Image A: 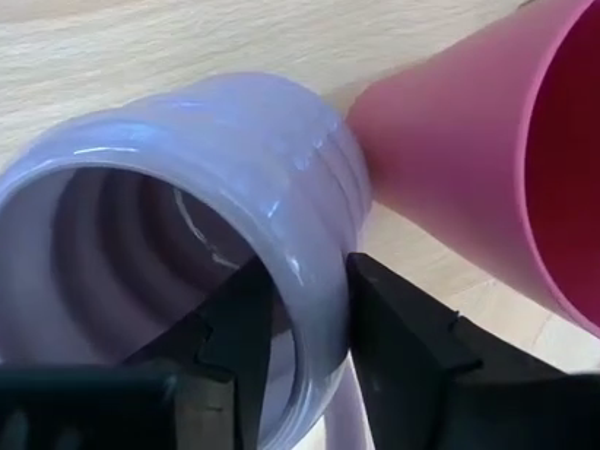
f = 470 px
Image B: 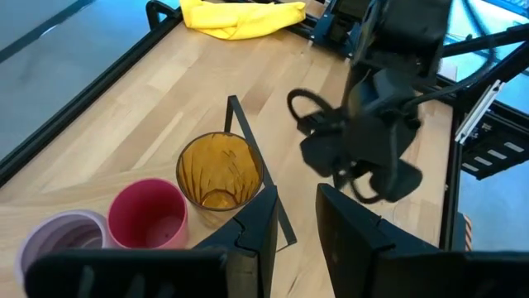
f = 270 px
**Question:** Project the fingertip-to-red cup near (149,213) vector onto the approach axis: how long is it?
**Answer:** Around 19.2 cm

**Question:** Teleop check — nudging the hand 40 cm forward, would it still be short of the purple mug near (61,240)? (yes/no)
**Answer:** No

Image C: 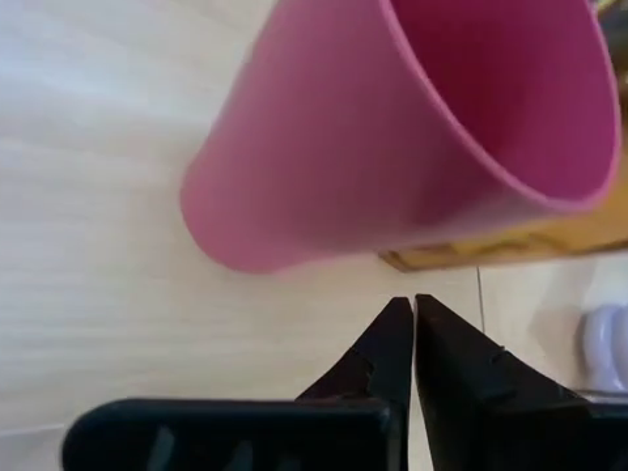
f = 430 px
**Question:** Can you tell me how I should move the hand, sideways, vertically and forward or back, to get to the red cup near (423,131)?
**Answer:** Right 0.0 cm, up 4.8 cm and back 2.5 cm

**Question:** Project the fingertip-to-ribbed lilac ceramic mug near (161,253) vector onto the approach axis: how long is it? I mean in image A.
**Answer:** Around 3.7 cm

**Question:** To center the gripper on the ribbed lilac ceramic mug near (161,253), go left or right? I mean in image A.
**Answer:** Left

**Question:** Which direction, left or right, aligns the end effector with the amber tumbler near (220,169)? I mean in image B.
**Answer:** Left

